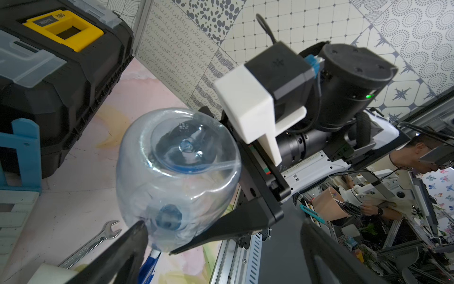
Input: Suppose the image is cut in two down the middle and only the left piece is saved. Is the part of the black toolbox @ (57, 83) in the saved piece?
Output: yes
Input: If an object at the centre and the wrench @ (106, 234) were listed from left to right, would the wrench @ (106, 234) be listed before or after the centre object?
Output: before
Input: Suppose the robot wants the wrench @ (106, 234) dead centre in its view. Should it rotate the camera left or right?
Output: left
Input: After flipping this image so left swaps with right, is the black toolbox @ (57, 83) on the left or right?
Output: right
